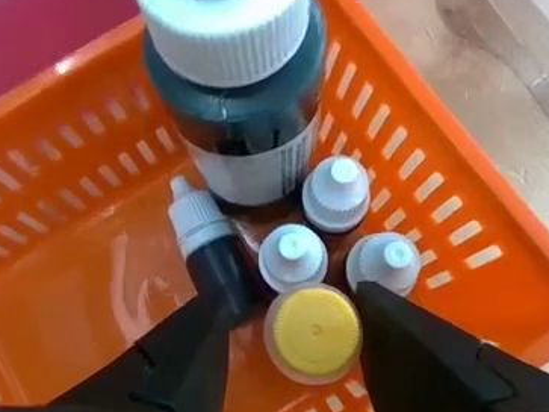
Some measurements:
Edge to edge, how wide is the small yellow-capped bottle at (313, 332), in mm? Digits only. -> 17
What distance separates the small yellow-capped bottle at (313, 332) from the camera, in mm? Digits only. -> 89
